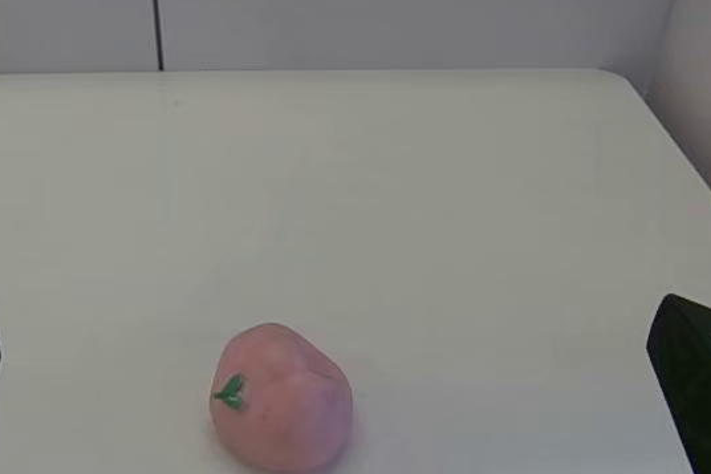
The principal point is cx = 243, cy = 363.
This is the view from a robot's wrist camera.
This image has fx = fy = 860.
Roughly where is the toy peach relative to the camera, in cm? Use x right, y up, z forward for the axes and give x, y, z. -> (1.3, -1.4, 31.0)
